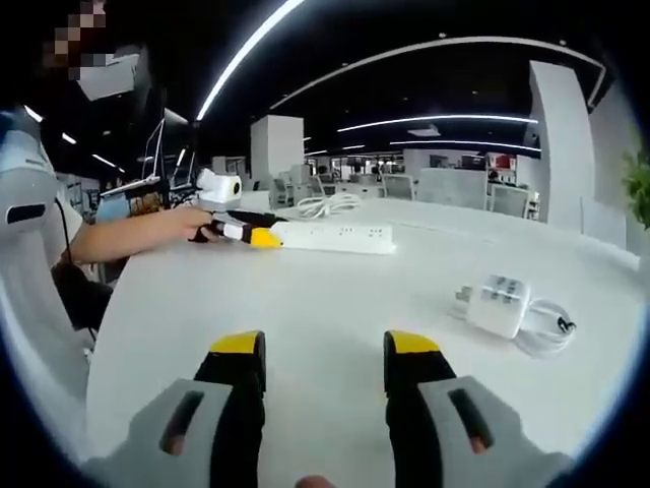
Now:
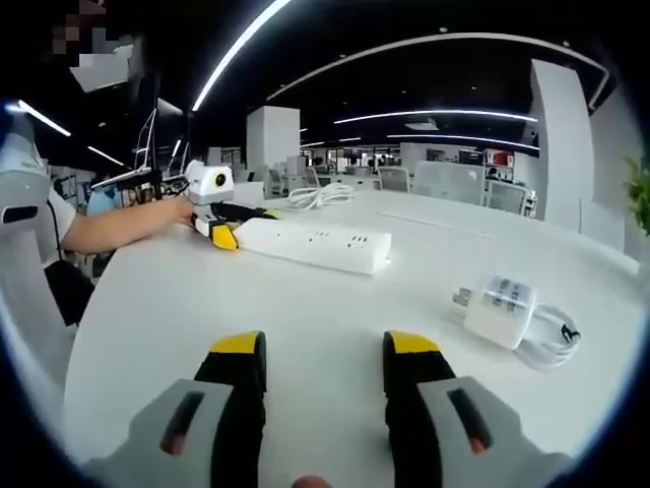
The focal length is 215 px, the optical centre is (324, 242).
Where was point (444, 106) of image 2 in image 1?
[445, 111]
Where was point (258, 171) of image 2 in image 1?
[263, 180]
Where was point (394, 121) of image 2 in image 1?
[396, 128]
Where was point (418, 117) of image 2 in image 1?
[420, 123]
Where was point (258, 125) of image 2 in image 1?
[262, 134]
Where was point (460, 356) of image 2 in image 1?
[461, 346]
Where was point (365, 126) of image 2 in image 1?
[367, 134]
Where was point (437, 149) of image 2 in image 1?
[440, 155]
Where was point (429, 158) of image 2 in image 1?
[432, 164]
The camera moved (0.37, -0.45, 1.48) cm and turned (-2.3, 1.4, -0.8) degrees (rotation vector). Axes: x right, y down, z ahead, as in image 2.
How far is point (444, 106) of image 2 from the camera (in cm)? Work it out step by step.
Same point in image 1: (445, 111)
Lens distortion: too large to triangulate
Depth: about 344.9 cm
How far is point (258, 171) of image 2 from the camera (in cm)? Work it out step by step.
Same point in image 1: (263, 180)
Lens distortion: small
Without the rotation = (263, 180) rotated by (2.3, -1.4, 0.8) degrees = (257, 169)
Parallax in y = 169 - 171 = -2 px, too small to triangulate
Depth: about 420.1 cm
